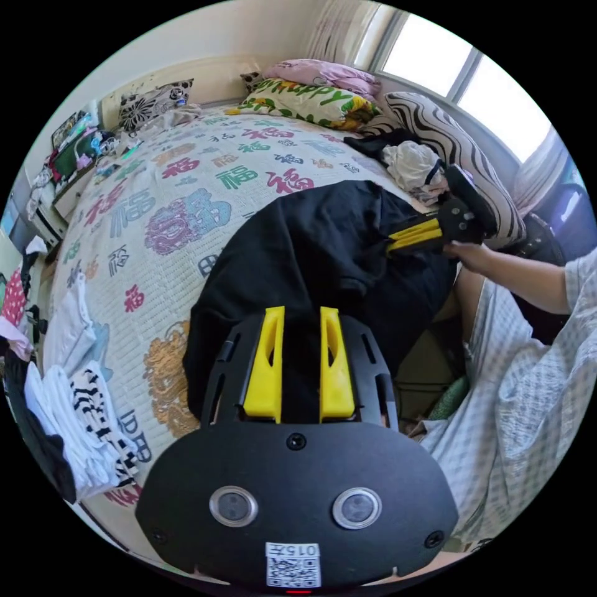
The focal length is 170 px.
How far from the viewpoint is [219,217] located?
0.30m

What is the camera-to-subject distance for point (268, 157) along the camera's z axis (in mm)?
412

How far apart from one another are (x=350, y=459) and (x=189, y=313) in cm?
27.5

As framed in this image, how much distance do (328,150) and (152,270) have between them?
695 millimetres

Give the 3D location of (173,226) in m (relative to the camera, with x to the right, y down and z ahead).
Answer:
(-0.262, -0.163, 0.283)

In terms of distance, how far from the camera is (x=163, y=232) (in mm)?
274

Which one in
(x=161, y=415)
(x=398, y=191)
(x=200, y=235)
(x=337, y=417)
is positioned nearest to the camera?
(x=337, y=417)

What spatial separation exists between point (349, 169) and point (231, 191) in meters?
0.39

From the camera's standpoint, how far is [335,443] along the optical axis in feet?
0.14

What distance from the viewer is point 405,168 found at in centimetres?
45.8

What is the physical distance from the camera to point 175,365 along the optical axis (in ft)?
0.68

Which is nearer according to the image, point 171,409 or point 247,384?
point 247,384

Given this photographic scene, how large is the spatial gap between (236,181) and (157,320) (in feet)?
1.18

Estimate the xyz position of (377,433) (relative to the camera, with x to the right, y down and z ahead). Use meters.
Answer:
(0.026, 0.043, 0.046)

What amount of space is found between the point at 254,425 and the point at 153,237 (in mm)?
401

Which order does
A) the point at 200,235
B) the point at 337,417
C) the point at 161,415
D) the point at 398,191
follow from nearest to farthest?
the point at 337,417 → the point at 161,415 → the point at 200,235 → the point at 398,191

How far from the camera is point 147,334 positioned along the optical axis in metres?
0.21

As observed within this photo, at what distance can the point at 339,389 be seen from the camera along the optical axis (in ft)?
0.22

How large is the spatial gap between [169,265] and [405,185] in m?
0.76

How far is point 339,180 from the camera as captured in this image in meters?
0.42

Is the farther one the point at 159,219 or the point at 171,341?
the point at 159,219

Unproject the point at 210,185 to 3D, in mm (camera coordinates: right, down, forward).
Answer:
(-223, -296, 339)
